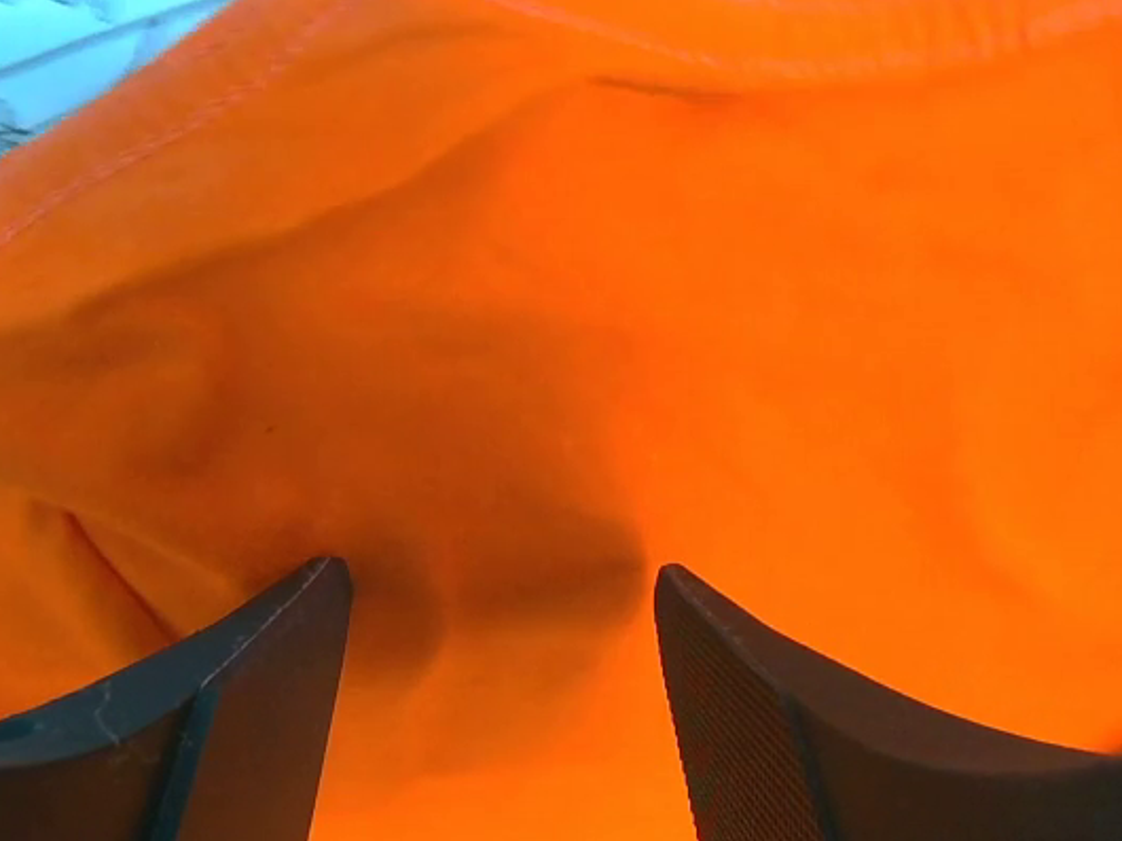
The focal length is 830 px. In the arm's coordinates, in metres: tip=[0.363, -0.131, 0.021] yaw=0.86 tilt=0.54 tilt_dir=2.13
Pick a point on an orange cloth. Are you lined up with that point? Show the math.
Orange cloth: pixel (511, 287)
Where the gripper would land: (490, 569)
Offset right in the image ≈ 0.003 m
Offset up in the image ≈ 0.052 m
Image right, in the arm's axes = (cos(yaw), sin(yaw)) = (cos(0.86), sin(0.86)) = (0.652, 0.758)
Image up, in the arm's axes = (-sin(yaw), cos(yaw)) = (-0.758, 0.652)
Move = offset right · image right + offset up · image up = 0.003 · (0.652, 0.758) + 0.052 · (-0.758, 0.652) = (-0.037, 0.036) m
Goal = tip + move = (0.363, -0.131) + (-0.037, 0.036) = (0.326, -0.095) m
Distance to move = √((-0.037)² + 0.036²) = 0.052 m
Lined up (within 0.02 m)? 0.052 ≥ 0.02, so no
